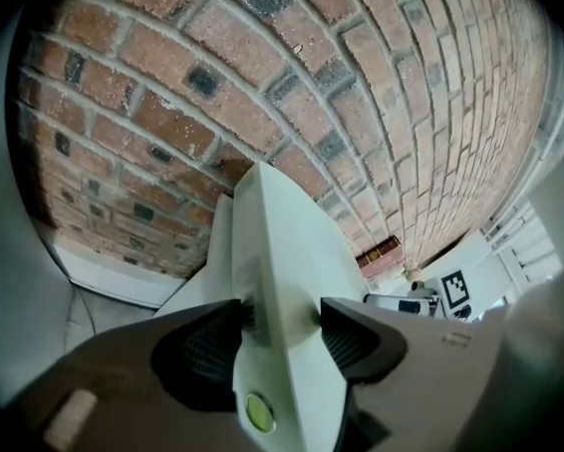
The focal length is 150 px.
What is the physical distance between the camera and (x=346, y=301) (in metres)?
0.080

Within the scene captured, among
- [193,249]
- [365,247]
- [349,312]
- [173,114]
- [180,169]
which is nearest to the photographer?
[349,312]

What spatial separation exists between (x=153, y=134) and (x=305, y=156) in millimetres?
208

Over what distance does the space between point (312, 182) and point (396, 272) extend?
2.417 feet

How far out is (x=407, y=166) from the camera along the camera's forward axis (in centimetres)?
25.2

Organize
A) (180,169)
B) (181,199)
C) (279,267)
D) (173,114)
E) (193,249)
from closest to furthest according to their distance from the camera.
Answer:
(279,267) → (173,114) → (180,169) → (181,199) → (193,249)

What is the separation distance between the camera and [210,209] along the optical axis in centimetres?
24.5

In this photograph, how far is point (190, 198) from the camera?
21.9 centimetres

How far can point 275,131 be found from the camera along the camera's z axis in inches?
6.78

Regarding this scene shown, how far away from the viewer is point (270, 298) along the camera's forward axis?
8.2 centimetres

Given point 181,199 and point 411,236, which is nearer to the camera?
point 181,199

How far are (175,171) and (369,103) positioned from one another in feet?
0.944

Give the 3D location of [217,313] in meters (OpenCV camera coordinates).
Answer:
(-0.033, 0.046, 0.068)

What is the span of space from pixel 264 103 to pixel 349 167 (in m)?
0.168

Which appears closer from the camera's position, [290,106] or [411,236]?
[290,106]

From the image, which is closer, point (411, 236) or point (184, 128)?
point (184, 128)

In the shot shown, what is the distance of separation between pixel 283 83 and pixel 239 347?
24.7 cm

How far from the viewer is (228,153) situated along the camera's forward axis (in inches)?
7.14

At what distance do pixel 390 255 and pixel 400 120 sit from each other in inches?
19.44

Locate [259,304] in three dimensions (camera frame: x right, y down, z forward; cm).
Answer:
(-1.3, 4.7, 8.4)

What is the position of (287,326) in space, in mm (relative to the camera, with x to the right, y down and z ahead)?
(3, 56, 75)

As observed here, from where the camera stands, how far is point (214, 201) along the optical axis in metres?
0.235

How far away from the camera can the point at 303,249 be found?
111 millimetres
